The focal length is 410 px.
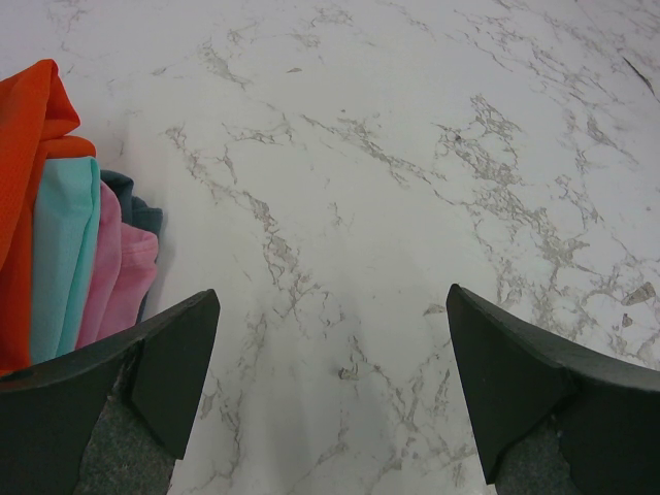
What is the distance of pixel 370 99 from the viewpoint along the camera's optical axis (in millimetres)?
319

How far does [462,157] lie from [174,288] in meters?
0.212

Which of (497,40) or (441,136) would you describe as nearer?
(441,136)

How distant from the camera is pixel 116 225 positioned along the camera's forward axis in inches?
7.93

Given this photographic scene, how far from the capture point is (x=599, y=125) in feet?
1.029

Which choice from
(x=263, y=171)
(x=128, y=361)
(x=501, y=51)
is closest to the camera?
(x=128, y=361)

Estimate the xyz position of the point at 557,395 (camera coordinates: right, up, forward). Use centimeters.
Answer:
(4.2, -2.8, 7.6)

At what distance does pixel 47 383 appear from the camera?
0.223ft

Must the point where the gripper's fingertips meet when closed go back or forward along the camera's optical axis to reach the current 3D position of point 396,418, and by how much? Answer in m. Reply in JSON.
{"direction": "forward", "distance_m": 0.051}

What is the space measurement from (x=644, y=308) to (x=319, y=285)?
0.191 meters

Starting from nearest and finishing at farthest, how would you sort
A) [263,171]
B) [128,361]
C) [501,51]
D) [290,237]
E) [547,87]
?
[128,361]
[290,237]
[263,171]
[547,87]
[501,51]

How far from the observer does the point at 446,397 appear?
206mm

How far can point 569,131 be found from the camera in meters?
0.308

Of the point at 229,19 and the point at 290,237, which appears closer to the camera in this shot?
the point at 290,237

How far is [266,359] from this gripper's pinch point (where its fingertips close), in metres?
0.083

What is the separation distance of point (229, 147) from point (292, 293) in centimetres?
12.3

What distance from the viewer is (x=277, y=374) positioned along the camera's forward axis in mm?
210

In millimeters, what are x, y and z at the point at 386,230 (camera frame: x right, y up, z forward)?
(32, 12, 257)

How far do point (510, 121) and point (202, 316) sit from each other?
0.923 feet

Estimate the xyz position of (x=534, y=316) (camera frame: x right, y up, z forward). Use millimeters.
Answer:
(114, -39, 231)

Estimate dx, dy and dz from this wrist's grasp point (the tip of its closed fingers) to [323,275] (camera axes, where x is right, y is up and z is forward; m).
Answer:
(-0.006, 0.003, 0.090)

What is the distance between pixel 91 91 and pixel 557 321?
0.368m

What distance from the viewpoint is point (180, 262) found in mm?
241

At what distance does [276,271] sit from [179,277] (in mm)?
56

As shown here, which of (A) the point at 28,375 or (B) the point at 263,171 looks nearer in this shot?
(A) the point at 28,375

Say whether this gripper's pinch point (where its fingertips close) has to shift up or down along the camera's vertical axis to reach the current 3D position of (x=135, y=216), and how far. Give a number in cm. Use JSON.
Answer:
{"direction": "up", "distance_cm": 3.8}

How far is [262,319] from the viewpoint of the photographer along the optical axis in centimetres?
22.5
